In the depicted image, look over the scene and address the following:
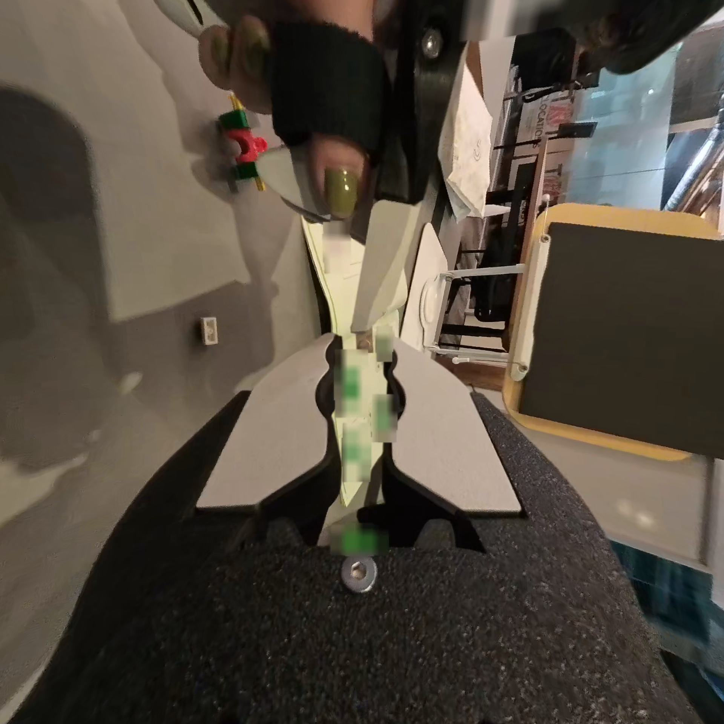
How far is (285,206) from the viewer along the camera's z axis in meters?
0.23

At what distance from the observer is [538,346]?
1.377 feet

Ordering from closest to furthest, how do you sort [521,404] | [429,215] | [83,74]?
[83,74]
[521,404]
[429,215]

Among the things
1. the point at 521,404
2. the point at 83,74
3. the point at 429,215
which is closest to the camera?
the point at 83,74

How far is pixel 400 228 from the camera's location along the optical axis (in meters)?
0.10

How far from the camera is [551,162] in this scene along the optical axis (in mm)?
4175

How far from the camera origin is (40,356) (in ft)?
0.41

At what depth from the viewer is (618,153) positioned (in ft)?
12.35

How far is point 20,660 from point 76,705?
17.2 centimetres

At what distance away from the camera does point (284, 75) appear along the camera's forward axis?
0.09m

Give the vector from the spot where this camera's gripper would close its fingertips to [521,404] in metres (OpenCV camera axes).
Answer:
(0.216, 0.066, 0.268)

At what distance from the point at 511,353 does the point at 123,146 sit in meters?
0.44

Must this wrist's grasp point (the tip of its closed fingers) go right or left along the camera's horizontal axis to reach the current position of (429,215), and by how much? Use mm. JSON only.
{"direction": "right", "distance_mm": 108}

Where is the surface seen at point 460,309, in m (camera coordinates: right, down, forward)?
(1.225, -0.647, 3.760)

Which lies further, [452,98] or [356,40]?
[452,98]

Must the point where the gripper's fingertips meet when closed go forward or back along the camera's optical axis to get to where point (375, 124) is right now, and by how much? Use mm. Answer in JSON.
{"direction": "back", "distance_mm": 51}

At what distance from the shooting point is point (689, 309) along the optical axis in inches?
15.66

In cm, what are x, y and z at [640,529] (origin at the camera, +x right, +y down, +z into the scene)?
(261.8, 157.0, 285.2)

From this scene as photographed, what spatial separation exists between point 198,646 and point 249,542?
0.062ft

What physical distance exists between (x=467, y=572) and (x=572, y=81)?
3.75m

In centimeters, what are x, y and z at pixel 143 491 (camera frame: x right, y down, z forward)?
(-4.7, 2.8, 6.5)

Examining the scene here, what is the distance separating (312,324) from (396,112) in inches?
7.69

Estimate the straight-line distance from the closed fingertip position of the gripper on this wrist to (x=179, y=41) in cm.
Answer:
17.5

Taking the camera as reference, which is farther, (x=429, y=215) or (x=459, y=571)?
(x=429, y=215)

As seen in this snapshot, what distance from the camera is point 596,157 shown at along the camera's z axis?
12.722ft

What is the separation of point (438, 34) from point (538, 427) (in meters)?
0.43

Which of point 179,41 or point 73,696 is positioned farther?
point 179,41
